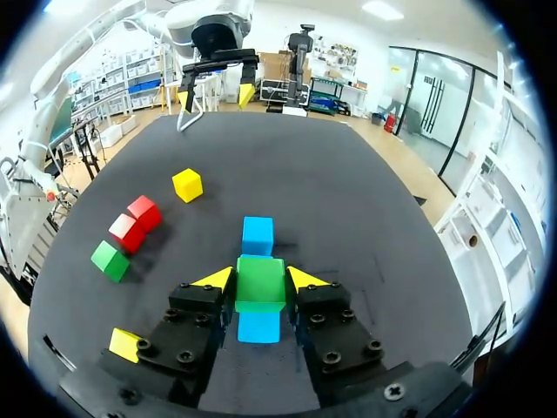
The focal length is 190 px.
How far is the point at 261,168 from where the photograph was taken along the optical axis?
0.311 m

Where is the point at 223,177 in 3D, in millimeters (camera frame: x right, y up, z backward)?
(-68, 40, -285)

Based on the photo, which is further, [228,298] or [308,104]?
[308,104]

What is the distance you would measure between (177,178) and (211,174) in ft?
0.228

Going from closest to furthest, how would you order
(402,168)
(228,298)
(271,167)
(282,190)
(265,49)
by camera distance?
1. (228,298)
2. (282,190)
3. (271,167)
4. (402,168)
5. (265,49)

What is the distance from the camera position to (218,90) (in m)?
3.160

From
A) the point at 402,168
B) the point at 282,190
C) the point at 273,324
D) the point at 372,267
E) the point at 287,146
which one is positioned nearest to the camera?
the point at 273,324

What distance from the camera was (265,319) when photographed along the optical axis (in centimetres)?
11.5

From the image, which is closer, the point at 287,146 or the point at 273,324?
the point at 273,324

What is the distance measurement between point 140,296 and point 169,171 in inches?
8.52

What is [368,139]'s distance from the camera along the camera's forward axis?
2683mm

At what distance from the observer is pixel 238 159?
12.83 inches

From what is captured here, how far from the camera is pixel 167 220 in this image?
0.212 m

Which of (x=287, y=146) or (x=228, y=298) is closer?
(x=228, y=298)

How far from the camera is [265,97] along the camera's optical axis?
125.10 inches

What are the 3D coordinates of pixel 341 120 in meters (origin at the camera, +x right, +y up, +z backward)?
(1.526, 1.655, -3.243)

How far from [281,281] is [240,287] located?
2.5 cm

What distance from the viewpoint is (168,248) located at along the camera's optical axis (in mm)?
183

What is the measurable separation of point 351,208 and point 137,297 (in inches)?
11.81

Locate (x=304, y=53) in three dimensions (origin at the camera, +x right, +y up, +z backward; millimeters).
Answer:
(473, 1854, -1699)

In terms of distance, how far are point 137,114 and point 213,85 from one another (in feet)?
6.426

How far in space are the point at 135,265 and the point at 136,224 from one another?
0.154ft

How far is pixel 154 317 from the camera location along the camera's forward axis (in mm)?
125
